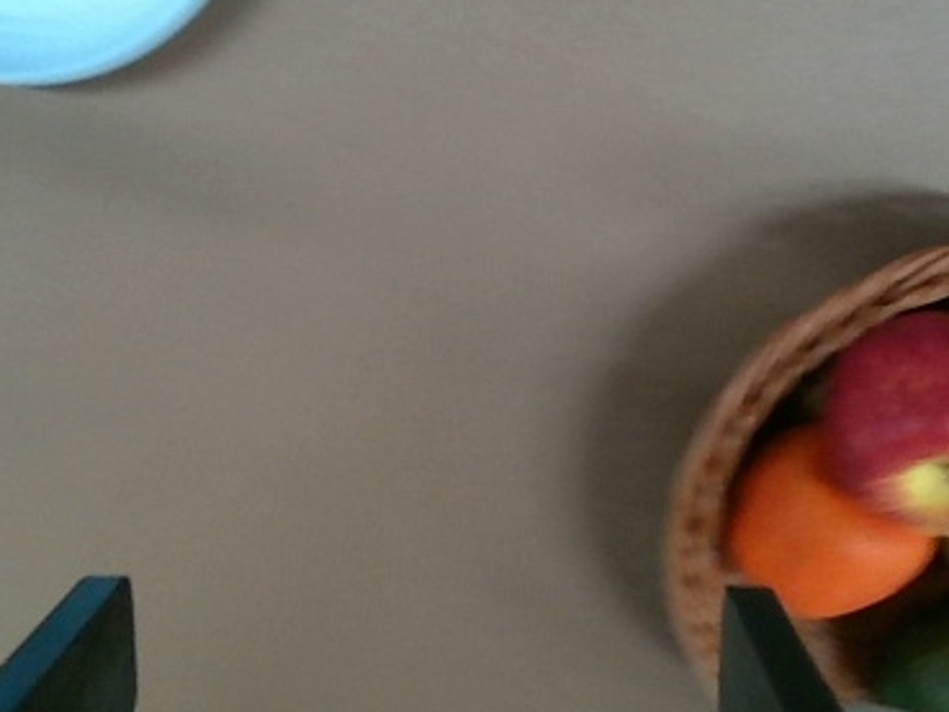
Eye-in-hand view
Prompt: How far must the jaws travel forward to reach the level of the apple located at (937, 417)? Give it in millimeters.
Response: Approximately 148 mm.

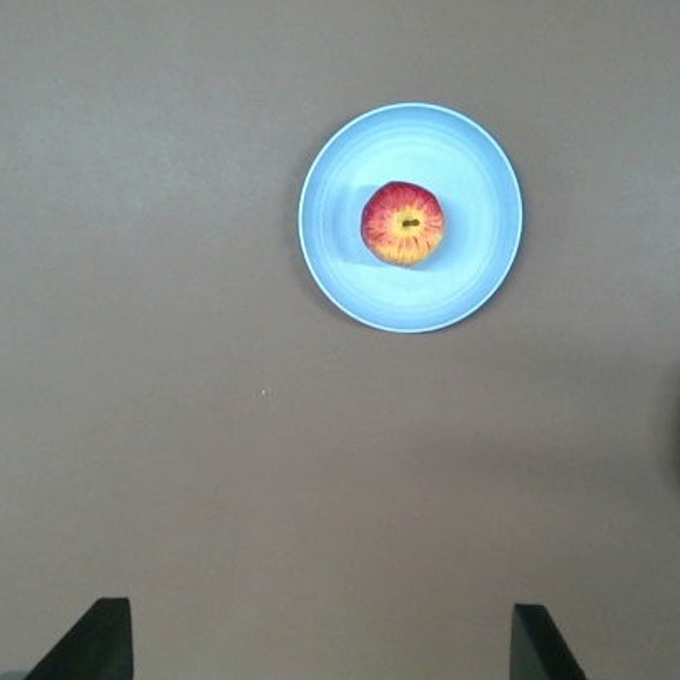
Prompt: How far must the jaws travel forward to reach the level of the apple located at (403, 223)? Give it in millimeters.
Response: Approximately 386 mm.

